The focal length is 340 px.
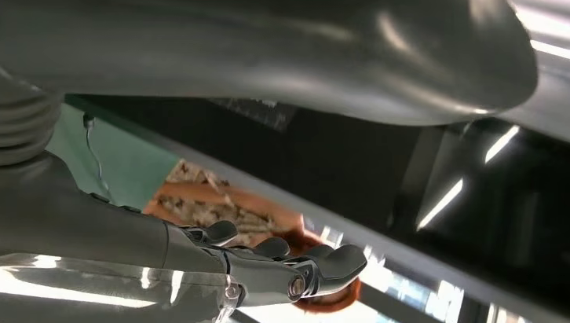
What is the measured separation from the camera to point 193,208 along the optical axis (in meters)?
1.100

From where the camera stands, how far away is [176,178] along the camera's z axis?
110.4 cm

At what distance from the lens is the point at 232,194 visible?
3.619 feet

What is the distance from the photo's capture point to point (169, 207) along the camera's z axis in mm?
1102
